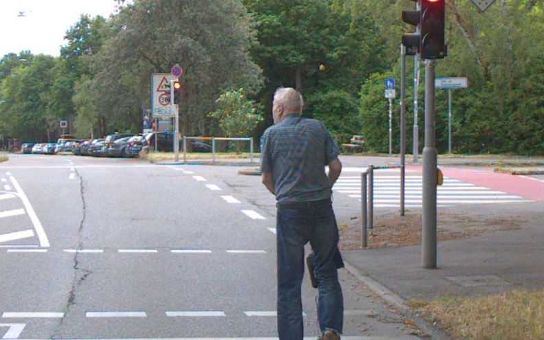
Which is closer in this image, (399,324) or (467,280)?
(399,324)

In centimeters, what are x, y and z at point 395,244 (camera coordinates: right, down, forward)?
(167, 96, 1500)

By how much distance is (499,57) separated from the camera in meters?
42.9

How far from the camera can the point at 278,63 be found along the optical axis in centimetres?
6067

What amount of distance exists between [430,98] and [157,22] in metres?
15.0

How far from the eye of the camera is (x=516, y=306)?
27.6ft

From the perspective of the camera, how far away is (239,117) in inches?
1931

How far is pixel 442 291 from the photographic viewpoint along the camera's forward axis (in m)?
10.6

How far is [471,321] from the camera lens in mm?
8307

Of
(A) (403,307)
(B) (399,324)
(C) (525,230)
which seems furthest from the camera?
(C) (525,230)

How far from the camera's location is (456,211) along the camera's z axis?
20.9 meters

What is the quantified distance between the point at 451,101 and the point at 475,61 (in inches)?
75.7

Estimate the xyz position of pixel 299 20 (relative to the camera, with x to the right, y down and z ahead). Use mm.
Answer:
(1556, -8061, 62507)

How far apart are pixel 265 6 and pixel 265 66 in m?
4.04

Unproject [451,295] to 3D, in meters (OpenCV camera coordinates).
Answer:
(1.65, 1.10, 10.28)

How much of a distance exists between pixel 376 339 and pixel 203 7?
144 ft

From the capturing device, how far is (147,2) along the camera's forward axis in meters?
51.2

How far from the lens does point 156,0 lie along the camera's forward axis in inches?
2024

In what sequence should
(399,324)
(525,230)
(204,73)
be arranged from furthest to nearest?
(204,73) → (525,230) → (399,324)

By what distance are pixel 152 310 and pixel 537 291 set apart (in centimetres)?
333

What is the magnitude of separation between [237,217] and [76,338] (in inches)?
425

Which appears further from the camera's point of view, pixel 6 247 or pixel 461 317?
pixel 6 247

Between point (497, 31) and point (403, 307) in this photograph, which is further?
point (497, 31)
